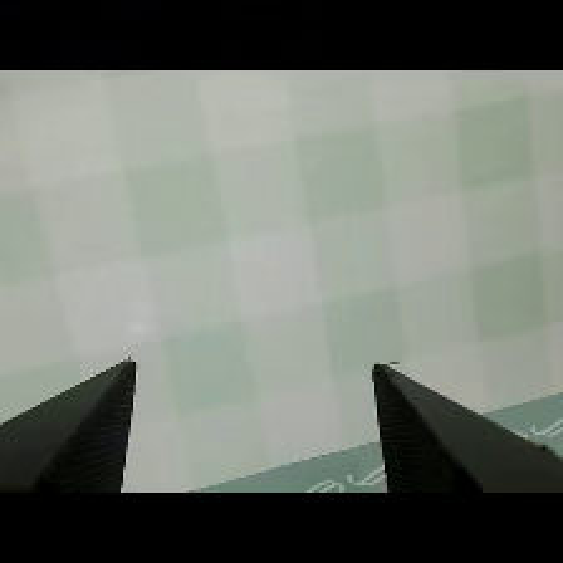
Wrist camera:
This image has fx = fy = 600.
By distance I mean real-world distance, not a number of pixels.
The distance from the point at (315, 363) to the point at (179, 330) is 68 millimetres.
The point at (54, 197) has a depth from the camera of 260 millimetres.
The camera is separated from the point at (187, 164) by 268 millimetres.
The point at (315, 363) appears at a camera distance of 295 millimetres.
From the lens, the point at (167, 119) is about 264 millimetres away.
A string stretched from the point at (335, 174) to the point at (167, 119) would measure 80 millimetres.
The image puts the point at (335, 174) at a depth of 281 millimetres.
